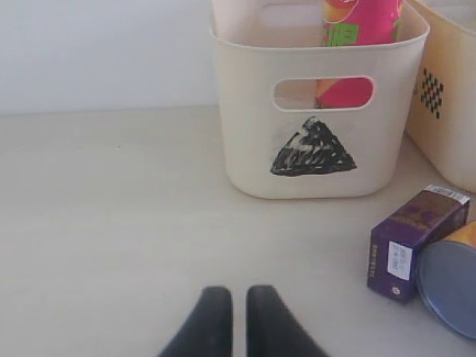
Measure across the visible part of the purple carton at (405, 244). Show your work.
True size ~ 9.6 cm
Endpoints: (373, 291), (445, 188)
Size in pixels = sqrt((445 - 373)**2 + (291 - 188)**2) = 126 px
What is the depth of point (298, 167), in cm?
46.7
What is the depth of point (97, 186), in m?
0.52
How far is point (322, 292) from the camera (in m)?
0.39
